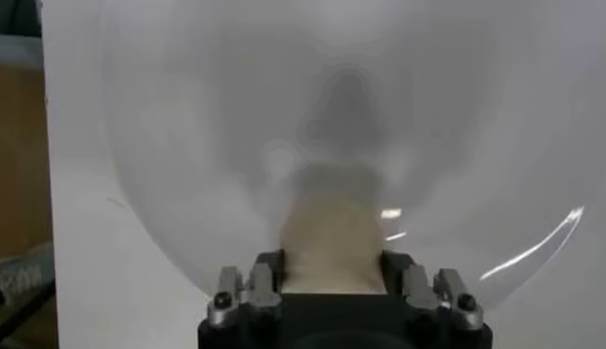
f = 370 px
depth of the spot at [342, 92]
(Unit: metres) 0.237 metres
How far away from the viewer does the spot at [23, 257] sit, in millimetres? 986 millimetres
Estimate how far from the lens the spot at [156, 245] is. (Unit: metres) 0.255 metres
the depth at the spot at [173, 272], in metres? 0.257 metres
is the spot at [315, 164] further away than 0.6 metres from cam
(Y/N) N
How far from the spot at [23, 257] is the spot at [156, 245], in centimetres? 98.5 centimetres
